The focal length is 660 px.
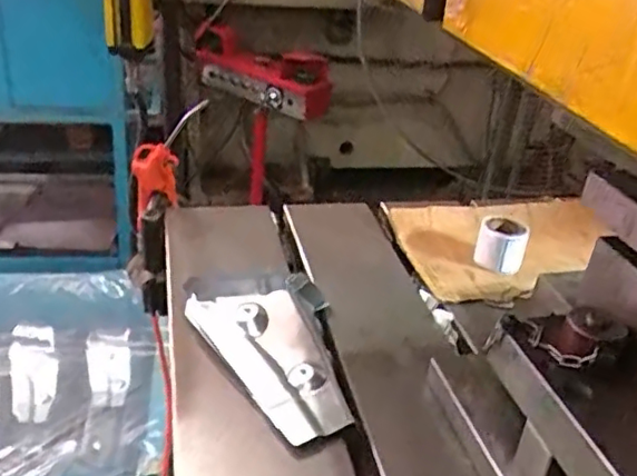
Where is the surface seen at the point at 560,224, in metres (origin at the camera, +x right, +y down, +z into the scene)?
(0.373, -0.021, 1.020)

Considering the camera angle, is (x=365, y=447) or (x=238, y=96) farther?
(x=238, y=96)

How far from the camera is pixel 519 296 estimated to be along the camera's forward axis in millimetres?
835

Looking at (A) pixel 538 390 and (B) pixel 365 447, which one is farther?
(B) pixel 365 447

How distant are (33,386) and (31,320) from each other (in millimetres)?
221

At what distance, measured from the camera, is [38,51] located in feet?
6.451

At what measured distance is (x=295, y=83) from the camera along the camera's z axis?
2424mm

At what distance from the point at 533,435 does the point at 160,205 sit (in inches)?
23.41

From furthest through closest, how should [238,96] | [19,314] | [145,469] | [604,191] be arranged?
[238,96] → [19,314] → [145,469] → [604,191]

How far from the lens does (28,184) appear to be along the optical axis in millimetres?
2695

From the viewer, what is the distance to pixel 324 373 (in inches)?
25.80

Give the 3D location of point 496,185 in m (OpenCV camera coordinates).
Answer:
(0.752, -0.224, 2.802)

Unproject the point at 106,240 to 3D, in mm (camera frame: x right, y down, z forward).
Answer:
(-828, 11, 2581)

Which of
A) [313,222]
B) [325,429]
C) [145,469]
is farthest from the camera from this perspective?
[145,469]

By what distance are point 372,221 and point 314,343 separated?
35.4 centimetres

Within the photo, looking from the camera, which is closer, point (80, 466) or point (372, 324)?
point (372, 324)

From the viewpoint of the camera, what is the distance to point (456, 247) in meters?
0.925

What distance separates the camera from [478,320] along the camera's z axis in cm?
79.5

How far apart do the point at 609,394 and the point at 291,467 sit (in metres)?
0.262

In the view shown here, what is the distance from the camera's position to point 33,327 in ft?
5.460

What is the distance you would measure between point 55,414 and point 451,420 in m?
1.165

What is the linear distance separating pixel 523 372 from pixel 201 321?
0.338m

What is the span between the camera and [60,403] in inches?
59.89
